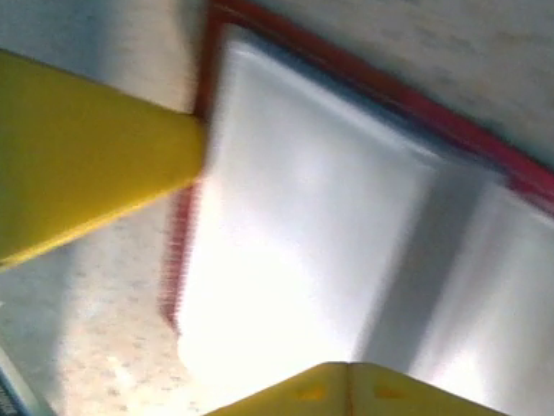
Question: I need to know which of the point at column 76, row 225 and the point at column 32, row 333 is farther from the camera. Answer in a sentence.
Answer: The point at column 32, row 333 is the farther one.

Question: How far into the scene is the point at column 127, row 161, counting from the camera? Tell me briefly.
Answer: Maybe 10.9cm.

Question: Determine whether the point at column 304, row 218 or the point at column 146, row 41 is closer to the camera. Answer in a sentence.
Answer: The point at column 304, row 218 is nearer the lens.

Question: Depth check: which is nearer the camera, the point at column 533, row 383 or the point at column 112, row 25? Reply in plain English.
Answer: The point at column 533, row 383, by the look of it.

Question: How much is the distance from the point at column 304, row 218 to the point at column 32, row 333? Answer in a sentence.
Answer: I get 27.0cm.

